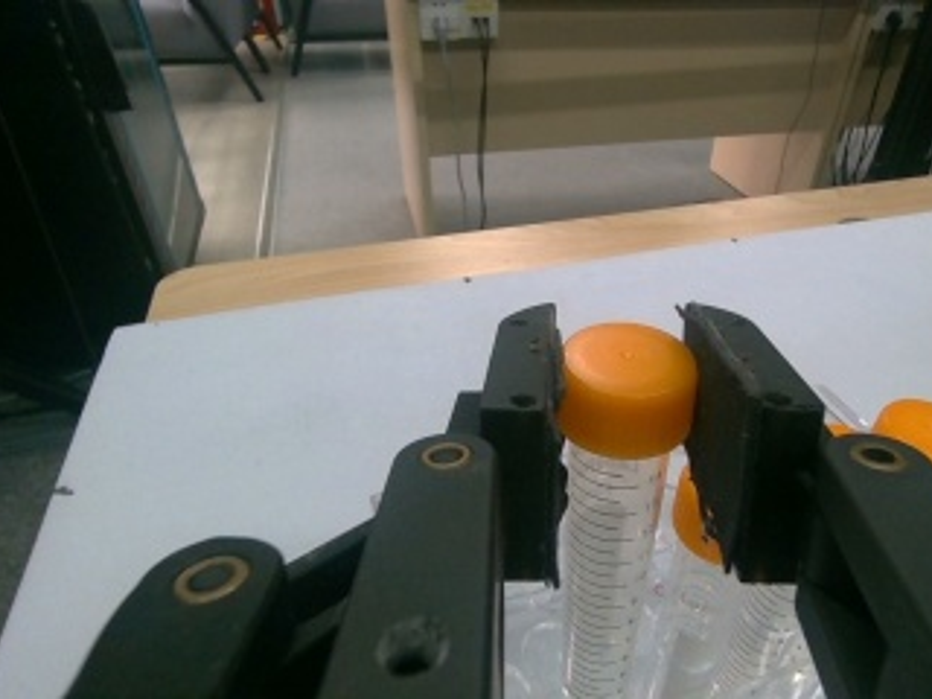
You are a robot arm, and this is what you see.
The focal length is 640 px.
**The orange-capped tube at 627,385 width? Use a full sentence.**
The real width of the orange-capped tube at 627,385 is roughly 2.0 cm.

**how far away is the orange-capped tube at 627,385 from the camera in this shot
Use a full sentence.**
Measured from the camera, the orange-capped tube at 627,385 is 9.5 cm away.

